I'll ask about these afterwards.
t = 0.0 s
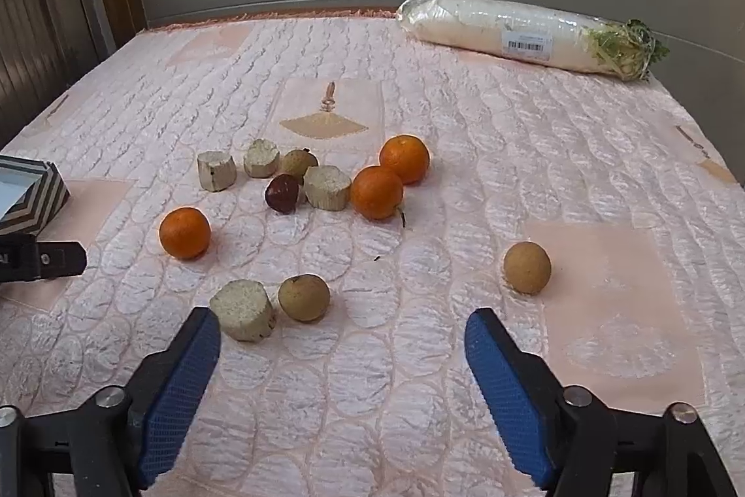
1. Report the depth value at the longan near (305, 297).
0.194 m
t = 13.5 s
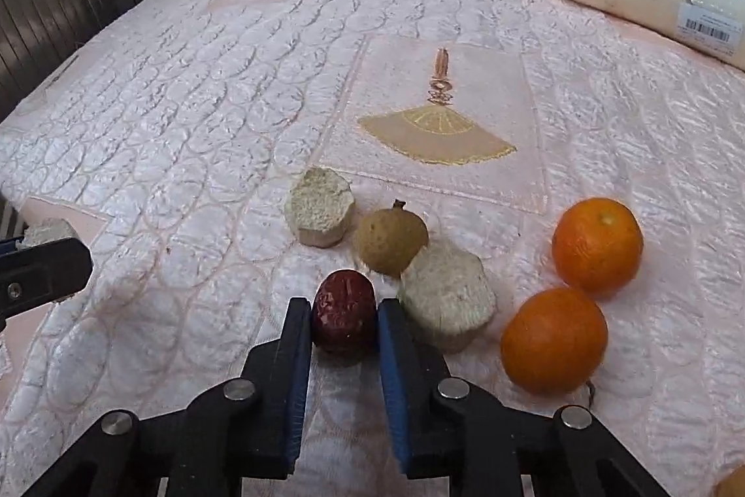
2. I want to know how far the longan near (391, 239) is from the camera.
0.130 m
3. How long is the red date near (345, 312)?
0.028 m
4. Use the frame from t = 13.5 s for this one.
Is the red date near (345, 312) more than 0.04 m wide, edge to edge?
no
